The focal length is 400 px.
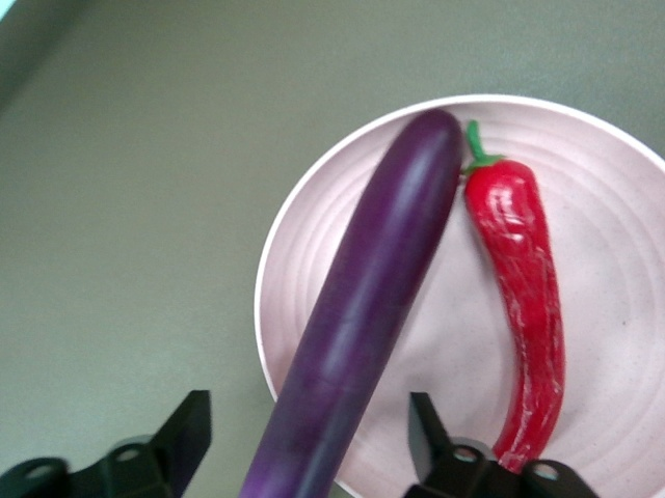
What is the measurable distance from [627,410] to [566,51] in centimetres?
16.0

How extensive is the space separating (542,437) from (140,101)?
0.907 feet

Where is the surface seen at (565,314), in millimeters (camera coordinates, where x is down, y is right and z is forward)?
(28, 104, 182)

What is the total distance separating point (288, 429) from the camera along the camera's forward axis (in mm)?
175

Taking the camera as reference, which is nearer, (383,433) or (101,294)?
(383,433)

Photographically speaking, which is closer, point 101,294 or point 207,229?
point 207,229

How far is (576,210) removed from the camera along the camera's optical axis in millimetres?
176

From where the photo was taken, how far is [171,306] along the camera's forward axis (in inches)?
9.79

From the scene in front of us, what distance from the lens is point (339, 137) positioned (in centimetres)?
20.9

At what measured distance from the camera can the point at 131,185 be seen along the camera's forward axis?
249mm

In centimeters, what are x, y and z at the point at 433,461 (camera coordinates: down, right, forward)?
(5.9, 2.8, 11.4)

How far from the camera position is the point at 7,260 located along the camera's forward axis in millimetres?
286

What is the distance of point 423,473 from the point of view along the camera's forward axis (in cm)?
12.2

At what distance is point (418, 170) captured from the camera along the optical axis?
16.4cm

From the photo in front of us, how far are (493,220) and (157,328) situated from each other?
0.682 ft

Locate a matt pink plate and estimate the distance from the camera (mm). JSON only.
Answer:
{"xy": [613, 187], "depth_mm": 163}

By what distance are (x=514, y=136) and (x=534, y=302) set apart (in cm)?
7.1

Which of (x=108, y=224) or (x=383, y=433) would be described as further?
(x=108, y=224)
